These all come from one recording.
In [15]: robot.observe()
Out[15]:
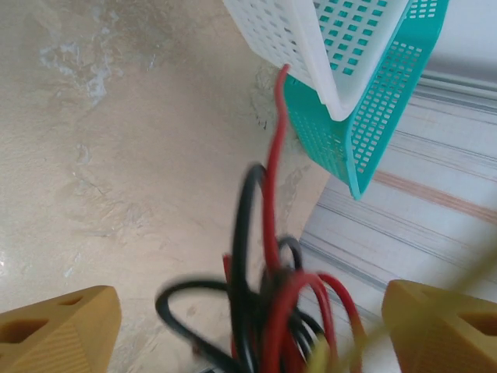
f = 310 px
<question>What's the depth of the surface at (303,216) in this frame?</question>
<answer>approx. 64.5 cm</answer>
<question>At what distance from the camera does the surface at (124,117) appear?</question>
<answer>approx. 20.7 cm</answer>
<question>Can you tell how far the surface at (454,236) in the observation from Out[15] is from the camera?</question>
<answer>approx. 63.4 cm</answer>
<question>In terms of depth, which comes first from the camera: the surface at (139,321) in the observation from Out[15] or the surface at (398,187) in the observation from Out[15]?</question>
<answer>the surface at (139,321) in the observation from Out[15]</answer>
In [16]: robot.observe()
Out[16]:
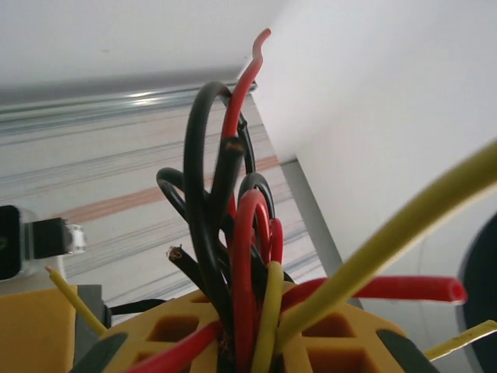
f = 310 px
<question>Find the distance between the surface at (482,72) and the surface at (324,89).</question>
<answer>approx. 61.5 cm</answer>
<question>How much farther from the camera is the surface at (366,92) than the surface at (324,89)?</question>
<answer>approx. 26.1 cm</answer>
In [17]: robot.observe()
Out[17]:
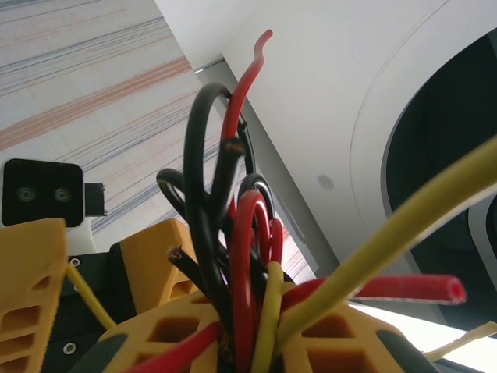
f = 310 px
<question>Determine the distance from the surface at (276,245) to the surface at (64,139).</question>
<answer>approx. 64.7 cm</answer>
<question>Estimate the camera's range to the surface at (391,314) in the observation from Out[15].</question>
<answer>approx. 9.0 cm</answer>
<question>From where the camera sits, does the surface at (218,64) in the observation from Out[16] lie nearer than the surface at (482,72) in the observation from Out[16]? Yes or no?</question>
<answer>yes</answer>
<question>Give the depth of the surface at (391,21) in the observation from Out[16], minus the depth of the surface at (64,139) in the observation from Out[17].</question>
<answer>46.8 cm</answer>
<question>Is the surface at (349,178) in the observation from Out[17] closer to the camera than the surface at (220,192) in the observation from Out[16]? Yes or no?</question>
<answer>no</answer>
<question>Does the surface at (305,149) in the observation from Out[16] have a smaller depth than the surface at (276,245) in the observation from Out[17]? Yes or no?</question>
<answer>no</answer>
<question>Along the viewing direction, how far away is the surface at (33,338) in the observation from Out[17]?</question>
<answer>approx. 10.2 cm</answer>
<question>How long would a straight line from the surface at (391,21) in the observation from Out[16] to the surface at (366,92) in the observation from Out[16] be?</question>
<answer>approx. 64.0 cm</answer>
